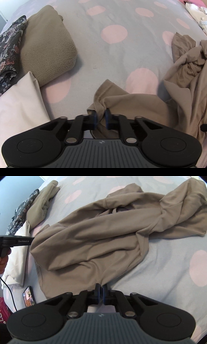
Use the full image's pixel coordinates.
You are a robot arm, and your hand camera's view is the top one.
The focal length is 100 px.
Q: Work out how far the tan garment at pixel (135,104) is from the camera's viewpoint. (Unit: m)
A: 0.161m from the camera.
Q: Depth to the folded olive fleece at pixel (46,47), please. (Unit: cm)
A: Estimated at 16.8cm.
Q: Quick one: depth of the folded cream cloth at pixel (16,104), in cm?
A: It's 14.2cm away.
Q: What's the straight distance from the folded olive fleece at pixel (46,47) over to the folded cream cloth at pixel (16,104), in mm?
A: Looks like 131mm.
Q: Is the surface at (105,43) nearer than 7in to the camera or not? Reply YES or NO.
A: NO
